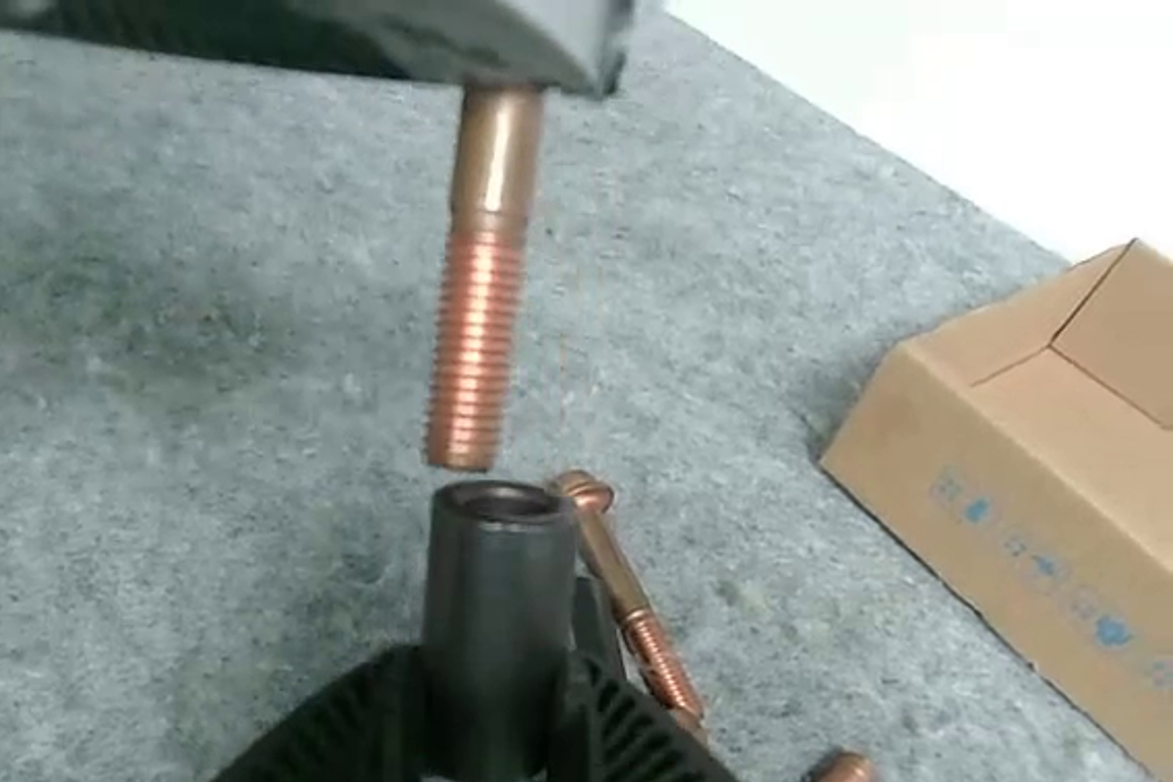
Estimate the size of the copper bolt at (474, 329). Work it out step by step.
Physical size ≈ 4.2 cm
Endpoints: (456, 469), (505, 89)
Size in pixels = √((505 − 456)² + (469 − 89)²) = 383 px
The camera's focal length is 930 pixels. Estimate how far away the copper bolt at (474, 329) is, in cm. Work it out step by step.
Depth = focal length × physical size ÷ size in pixels = 930 × 4.2 ÷ 383 = 10.2 cm
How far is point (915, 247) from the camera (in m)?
0.405
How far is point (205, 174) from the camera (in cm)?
33.7
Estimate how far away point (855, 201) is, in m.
0.421
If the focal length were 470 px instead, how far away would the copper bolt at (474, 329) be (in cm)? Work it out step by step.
Depth = focal length × physical size ÷ size in pixels = 470 × 4.2 ÷ 383 = 5.2 cm
